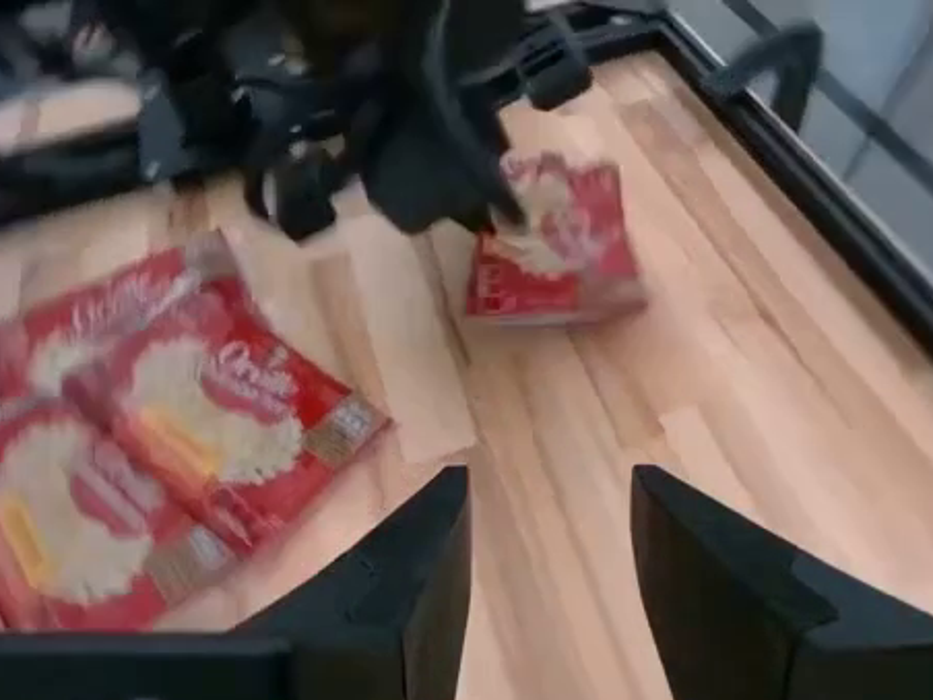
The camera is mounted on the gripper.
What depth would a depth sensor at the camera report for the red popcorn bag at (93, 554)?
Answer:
~33.7 cm
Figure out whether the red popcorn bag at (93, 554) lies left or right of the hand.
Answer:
Left
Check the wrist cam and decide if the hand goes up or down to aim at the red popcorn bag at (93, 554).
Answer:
Down
